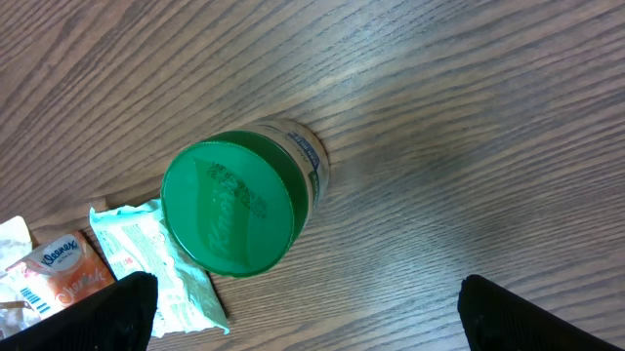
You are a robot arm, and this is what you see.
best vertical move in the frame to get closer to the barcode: down
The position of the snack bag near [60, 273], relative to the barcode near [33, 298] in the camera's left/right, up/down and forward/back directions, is 1.4 centimeters right, 1.7 centimeters up and 0.8 centimeters forward.
